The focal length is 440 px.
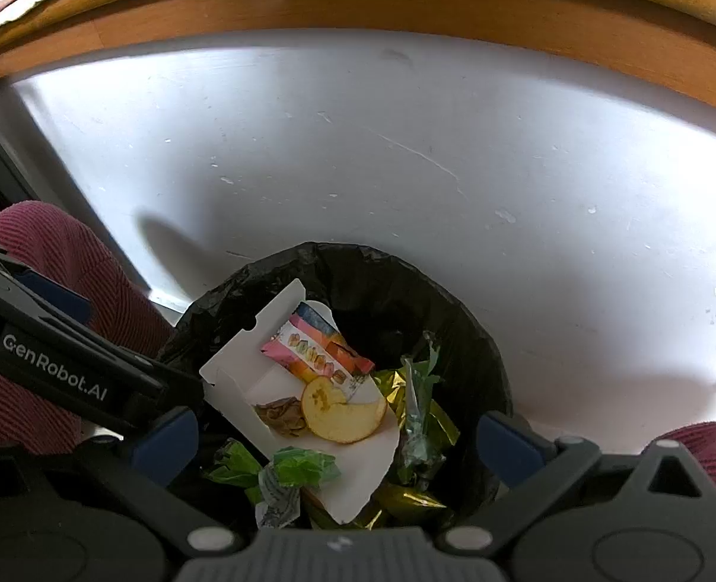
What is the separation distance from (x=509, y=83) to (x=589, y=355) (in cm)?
27.2

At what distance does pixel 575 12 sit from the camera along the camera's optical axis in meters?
0.148

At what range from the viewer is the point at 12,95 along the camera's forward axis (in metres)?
0.411

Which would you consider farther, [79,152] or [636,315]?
[79,152]

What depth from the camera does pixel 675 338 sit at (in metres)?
0.304

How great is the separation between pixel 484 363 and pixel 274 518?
0.194 m

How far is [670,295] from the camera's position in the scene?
10.87 inches

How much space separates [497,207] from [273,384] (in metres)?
0.229

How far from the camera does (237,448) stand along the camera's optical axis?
1.093ft

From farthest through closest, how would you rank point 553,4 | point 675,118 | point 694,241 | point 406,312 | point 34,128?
point 34,128 > point 406,312 > point 694,241 > point 675,118 > point 553,4

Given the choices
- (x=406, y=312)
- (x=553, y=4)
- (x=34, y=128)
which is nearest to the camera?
(x=553, y=4)

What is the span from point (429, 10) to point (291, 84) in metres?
0.127

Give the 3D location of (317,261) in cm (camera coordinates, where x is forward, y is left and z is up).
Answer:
(37.7, 3.5, 2.5)

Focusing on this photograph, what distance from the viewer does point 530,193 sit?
0.891ft

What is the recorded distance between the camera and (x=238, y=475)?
322mm

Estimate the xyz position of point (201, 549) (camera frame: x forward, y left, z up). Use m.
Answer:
(0.050, 0.021, -0.035)

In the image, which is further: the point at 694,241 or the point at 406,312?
the point at 406,312

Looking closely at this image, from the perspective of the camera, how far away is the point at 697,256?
0.238 meters

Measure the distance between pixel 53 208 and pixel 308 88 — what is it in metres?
0.270

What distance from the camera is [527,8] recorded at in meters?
0.156

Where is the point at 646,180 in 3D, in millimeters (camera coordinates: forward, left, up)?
(220, -174, 68)

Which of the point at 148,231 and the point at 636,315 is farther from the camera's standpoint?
the point at 148,231
